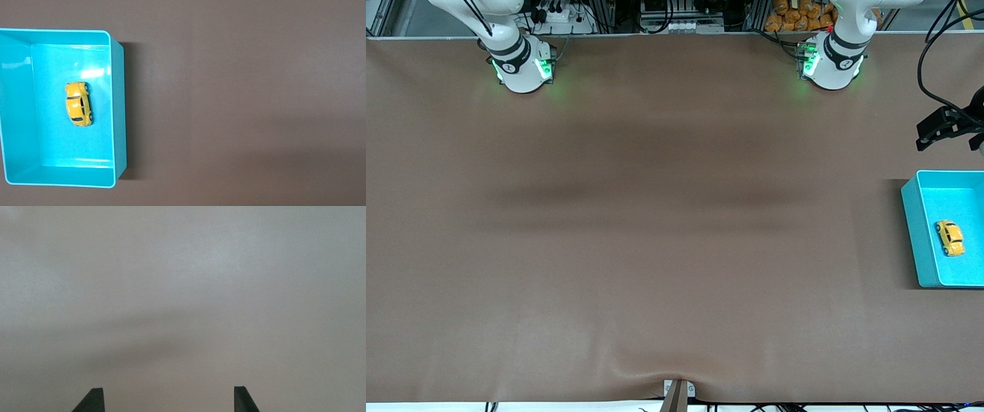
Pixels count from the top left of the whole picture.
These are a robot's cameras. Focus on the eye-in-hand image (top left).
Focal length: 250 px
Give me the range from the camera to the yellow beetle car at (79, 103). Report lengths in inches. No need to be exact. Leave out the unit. 22
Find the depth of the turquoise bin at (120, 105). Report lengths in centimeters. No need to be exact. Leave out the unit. 57
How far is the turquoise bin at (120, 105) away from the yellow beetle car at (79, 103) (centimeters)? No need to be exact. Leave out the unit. 9
